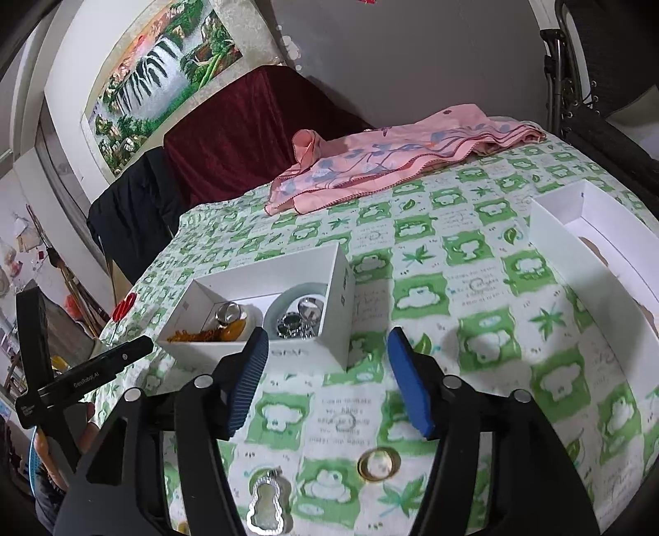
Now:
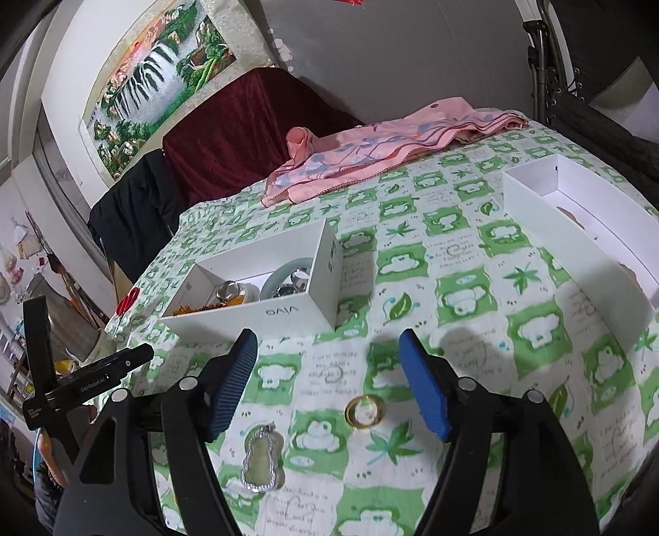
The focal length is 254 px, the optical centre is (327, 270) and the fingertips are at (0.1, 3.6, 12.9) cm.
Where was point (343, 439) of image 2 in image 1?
[354, 490]
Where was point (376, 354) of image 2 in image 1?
[392, 404]
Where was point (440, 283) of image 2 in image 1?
[462, 324]
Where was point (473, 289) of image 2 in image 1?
[497, 333]
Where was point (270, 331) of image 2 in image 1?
[275, 366]
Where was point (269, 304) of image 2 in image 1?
[275, 345]
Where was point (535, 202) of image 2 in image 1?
[560, 232]
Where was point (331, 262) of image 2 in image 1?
[344, 293]
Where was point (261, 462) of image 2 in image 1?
[268, 507]
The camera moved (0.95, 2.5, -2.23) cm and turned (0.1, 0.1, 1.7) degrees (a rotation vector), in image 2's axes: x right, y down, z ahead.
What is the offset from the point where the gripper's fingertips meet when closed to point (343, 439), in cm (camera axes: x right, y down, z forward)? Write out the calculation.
Match in image 1: (354, 490)
Lens distortion: too large to triangulate
Depth by eye ≈ 12.3 cm
Right of the camera ≈ 0.9 cm
Down from the camera ≈ 9.8 cm
Offset = (right, down, depth) - fingertips = (0.9, 9.8, 12.3) - (0.1, 3.6, 12.9) = (0.8, 6.2, -0.6) cm
Between the fingers? no
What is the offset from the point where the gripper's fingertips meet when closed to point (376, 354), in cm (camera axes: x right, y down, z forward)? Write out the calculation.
Match in image 1: (392, 404)
Lens distortion: too large to triangulate
Depth by eye ≈ 15.7 cm
Right of the camera ≈ 3.2 cm
Down from the camera ≈ 5.5 cm
Offset = (right, down, depth) - fingertips = (3.2, 5.5, 15.7) - (0.1, 3.6, 12.9) = (3.1, 1.9, 2.8) cm
Between the fingers? no
